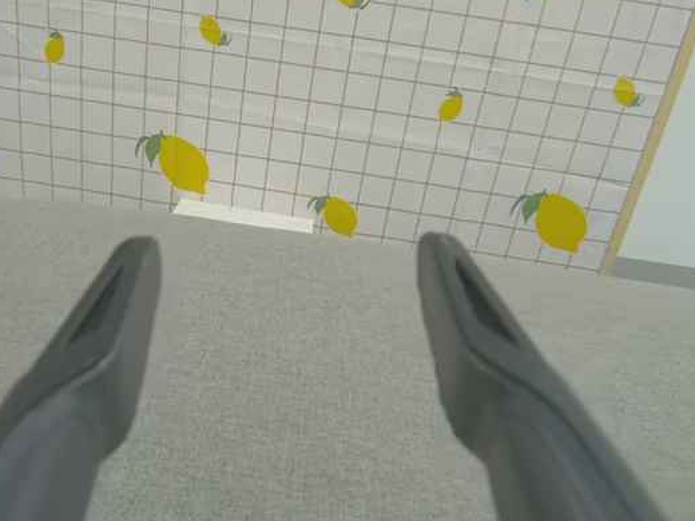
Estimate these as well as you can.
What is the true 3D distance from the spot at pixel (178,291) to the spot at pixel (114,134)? 66.9 centimeters
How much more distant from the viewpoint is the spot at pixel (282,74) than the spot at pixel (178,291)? 53.5 centimeters
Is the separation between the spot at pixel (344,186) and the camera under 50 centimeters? No
